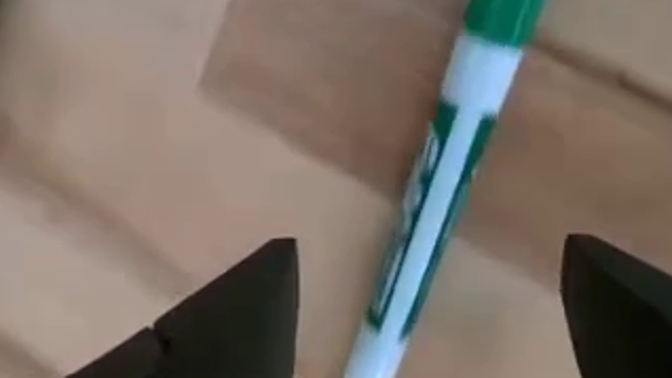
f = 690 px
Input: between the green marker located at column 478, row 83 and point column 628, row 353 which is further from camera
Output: The green marker located at column 478, row 83.
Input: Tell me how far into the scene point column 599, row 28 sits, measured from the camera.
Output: 4.4 in.
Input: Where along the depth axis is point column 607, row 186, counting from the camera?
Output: 4.7 in.
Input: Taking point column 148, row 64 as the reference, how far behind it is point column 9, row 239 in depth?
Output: 1.2 in.
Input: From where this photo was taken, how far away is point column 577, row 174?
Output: 4.8 in.
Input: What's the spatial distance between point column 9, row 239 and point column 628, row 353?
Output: 5.7 in.
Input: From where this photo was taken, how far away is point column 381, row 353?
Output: 5.5 in.
